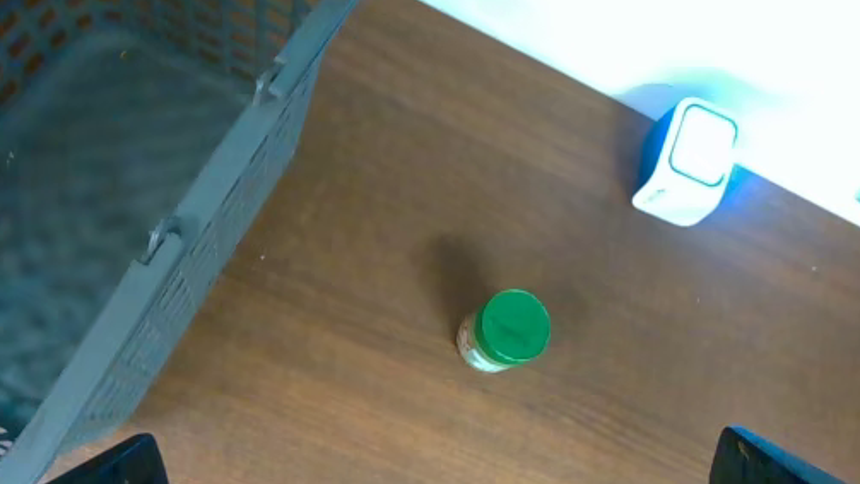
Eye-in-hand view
If the robot grabbed at the view's centre and missed the basket at (105, 76), which way should the next attempt move, left or right?
A: left
B: right
-> A
Is the claim 'the basket at (105, 76) is not on the right side of the photo' correct?
A: no
B: yes
-> B
